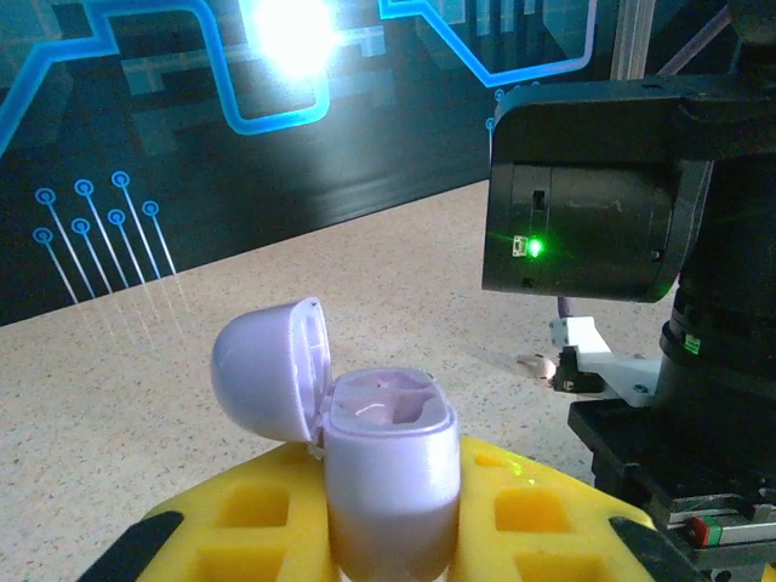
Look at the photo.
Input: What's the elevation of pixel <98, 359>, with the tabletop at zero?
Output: 0 mm.
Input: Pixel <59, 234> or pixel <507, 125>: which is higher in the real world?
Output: Pixel <507, 125>.
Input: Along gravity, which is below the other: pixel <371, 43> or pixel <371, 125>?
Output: Pixel <371, 125>.
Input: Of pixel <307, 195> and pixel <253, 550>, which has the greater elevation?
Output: Pixel <253, 550>.
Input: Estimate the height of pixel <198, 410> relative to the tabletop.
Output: 0 mm.
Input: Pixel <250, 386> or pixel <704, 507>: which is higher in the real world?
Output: Pixel <250, 386>.
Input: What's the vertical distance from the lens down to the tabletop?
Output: 250 mm.
